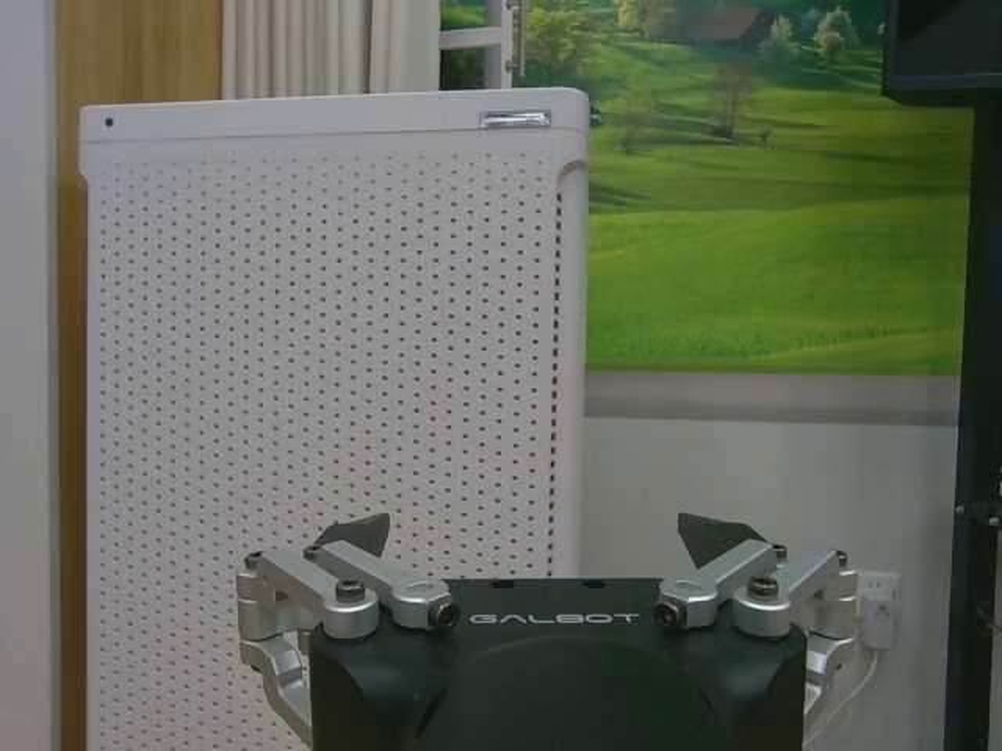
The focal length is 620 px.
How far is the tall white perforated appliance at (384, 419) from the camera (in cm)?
68.7
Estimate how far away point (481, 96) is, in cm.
60.9
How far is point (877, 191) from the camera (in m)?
1.04
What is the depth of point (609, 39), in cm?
110.3
